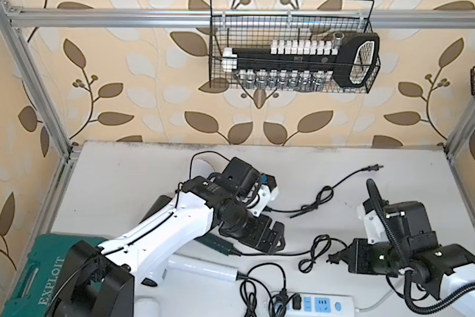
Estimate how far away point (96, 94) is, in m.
1.13
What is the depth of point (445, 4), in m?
0.92
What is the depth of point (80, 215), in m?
1.10
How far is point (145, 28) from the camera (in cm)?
97.5
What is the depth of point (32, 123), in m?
1.13
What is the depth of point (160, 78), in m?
1.08
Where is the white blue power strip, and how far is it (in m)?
(325, 306), 0.887 m
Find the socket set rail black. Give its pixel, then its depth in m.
(350, 58), 0.852 m
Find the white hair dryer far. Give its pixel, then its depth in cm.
(325, 194), 111.2 cm
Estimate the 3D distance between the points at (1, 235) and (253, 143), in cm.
73.0
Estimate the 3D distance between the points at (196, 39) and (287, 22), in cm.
22.4
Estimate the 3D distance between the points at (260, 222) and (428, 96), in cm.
67.5
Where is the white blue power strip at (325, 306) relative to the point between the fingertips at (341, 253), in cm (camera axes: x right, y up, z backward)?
-2.7, -12.2, -2.9
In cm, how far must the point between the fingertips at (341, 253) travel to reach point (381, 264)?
14.0
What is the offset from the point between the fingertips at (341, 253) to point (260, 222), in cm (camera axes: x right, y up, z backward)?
-17.5, 7.2, 7.8
